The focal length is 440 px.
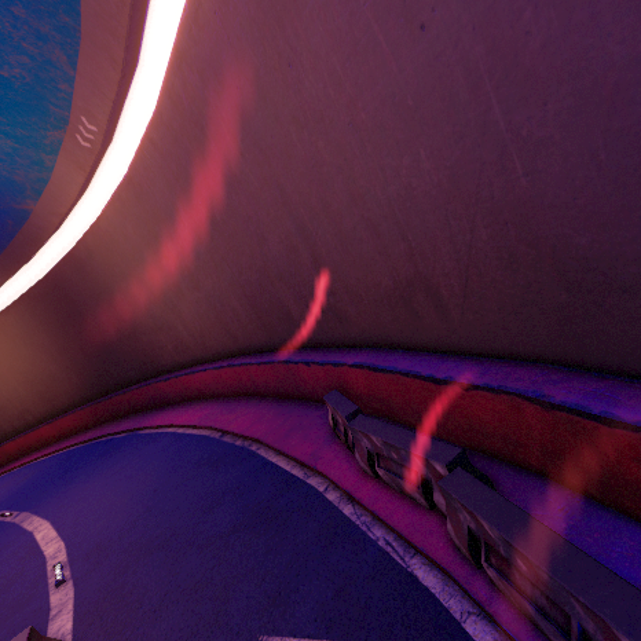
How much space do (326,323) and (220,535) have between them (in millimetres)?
4671

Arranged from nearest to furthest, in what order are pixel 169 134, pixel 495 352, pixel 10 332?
1. pixel 495 352
2. pixel 169 134
3. pixel 10 332

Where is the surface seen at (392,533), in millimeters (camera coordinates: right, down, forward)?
(979, 2873, 5597)

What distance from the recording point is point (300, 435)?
32.2ft

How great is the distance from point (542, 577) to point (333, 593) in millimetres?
2983

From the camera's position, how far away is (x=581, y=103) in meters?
3.10

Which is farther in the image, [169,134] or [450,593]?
[169,134]

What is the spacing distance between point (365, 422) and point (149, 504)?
7.28 metres

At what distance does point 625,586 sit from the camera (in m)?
2.55

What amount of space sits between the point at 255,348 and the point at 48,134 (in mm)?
8408

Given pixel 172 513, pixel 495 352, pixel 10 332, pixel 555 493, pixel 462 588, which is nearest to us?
pixel 462 588

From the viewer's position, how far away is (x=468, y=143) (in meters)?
4.26

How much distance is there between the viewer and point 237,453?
11178mm

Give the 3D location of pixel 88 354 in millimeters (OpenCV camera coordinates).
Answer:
(-11633, 1872, 23532)

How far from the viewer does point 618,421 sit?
3.42 m

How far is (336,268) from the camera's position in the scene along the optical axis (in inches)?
322

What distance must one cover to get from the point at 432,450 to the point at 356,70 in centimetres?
438

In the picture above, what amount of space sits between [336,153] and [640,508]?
549cm

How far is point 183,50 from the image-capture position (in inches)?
329

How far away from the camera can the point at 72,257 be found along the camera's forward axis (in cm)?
1996

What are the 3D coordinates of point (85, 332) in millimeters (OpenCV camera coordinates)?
(-11290, 730, 22702)

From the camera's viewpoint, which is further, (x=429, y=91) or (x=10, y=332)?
(x=10, y=332)

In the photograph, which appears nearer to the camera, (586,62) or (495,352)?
(586,62)
